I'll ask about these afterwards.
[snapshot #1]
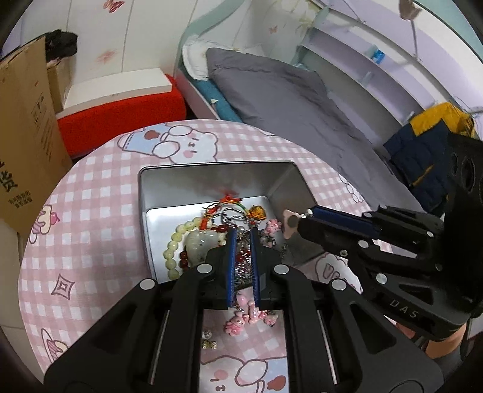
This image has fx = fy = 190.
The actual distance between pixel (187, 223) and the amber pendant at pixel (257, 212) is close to 3.0 in.
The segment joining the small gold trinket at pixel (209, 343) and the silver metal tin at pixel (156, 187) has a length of 5.5 in.
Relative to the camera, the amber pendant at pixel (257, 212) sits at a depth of 8.0 in.
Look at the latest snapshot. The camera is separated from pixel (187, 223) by 6.5 in.
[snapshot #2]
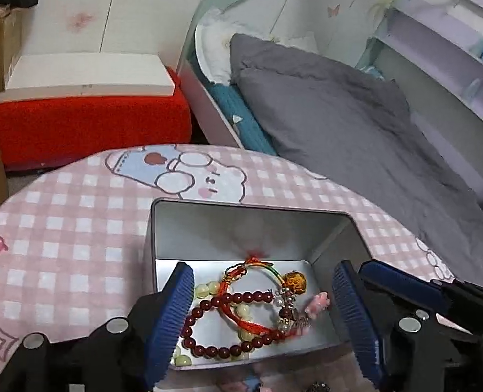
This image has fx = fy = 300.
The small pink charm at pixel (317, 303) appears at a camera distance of 8.6 in.
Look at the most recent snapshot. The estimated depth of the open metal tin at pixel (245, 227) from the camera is 7.7 in.
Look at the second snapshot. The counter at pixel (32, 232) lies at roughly 7.1 in from the camera.
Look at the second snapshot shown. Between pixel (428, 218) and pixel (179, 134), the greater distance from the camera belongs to pixel (179, 134).
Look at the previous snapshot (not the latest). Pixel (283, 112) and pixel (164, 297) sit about 35.0 in from each other.
